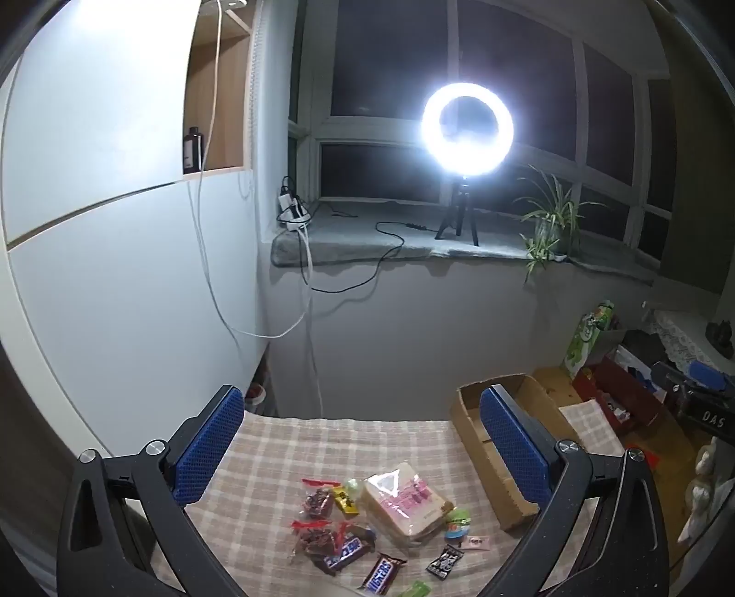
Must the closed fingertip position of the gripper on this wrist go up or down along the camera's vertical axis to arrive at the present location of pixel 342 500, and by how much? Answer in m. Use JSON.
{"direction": "down", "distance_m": 0.228}

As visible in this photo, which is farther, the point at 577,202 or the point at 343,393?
the point at 577,202

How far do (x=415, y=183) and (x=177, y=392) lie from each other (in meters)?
1.40

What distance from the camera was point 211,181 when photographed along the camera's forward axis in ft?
1.39

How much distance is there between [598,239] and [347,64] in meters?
1.82

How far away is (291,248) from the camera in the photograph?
721mm

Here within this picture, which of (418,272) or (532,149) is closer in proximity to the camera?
(418,272)

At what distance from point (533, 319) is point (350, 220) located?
0.72 m

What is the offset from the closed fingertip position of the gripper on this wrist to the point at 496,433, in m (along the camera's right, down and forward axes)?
(0.050, 0.013, -0.042)

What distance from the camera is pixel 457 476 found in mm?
356

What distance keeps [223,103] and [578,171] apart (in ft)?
6.15

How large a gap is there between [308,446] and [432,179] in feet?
4.55

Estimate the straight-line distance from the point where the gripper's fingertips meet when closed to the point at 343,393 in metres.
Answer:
0.87

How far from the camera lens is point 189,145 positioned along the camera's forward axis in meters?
0.50

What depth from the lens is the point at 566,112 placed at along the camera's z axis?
1.07 metres

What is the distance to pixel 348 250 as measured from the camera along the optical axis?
28.67 inches

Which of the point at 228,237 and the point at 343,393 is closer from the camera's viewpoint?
the point at 228,237

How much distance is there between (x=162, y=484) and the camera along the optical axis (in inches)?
1.89

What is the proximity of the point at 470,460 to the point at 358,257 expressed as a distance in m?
0.55

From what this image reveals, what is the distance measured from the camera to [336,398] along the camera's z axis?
968 mm

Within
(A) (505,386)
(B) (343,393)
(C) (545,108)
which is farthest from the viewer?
(C) (545,108)

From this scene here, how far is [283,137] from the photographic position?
795 mm

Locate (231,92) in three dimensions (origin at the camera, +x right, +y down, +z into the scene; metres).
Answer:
(-0.325, -0.529, 0.498)

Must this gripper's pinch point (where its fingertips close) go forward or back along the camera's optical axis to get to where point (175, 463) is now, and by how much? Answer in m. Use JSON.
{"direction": "back", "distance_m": 0.072}

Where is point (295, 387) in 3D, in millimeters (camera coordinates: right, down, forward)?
(-237, 293, 955)

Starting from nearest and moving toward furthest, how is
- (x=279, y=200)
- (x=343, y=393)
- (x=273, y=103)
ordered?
(x=273, y=103) < (x=279, y=200) < (x=343, y=393)

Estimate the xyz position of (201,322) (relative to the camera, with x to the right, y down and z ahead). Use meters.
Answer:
(-0.286, 0.030, 0.444)
